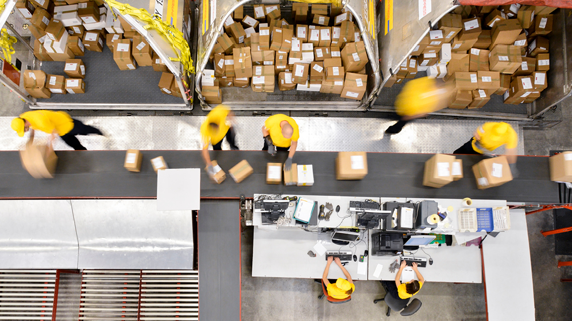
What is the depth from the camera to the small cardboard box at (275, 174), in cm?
432.8
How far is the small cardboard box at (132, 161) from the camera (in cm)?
435.5
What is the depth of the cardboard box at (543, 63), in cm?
553.1
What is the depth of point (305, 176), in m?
4.383
